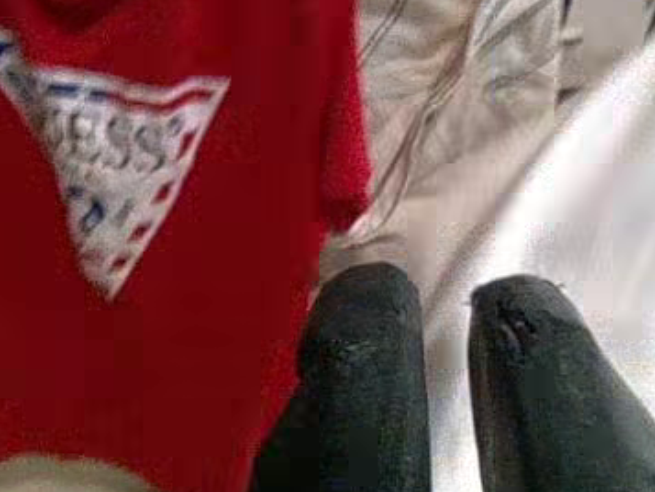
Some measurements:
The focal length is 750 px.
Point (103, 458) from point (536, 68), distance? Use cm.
My estimate is 56.5 cm.
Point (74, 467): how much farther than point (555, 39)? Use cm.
35.1 cm.
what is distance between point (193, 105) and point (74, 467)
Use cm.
58.8 cm
